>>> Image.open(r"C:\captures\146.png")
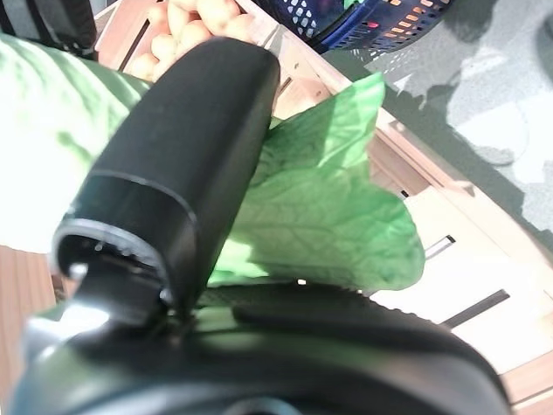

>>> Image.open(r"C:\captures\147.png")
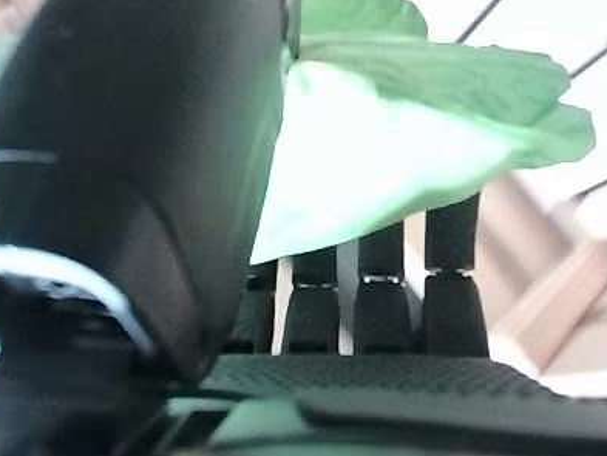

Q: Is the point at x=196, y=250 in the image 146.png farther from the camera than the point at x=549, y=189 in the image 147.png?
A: no
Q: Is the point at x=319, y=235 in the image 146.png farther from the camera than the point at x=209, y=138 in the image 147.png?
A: yes
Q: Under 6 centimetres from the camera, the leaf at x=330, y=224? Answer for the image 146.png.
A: no
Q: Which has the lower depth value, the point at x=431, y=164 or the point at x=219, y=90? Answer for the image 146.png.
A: the point at x=219, y=90
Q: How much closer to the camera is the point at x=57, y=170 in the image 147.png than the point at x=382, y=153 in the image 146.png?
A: 26.4 centimetres
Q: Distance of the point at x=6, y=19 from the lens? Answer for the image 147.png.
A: 31.9 centimetres
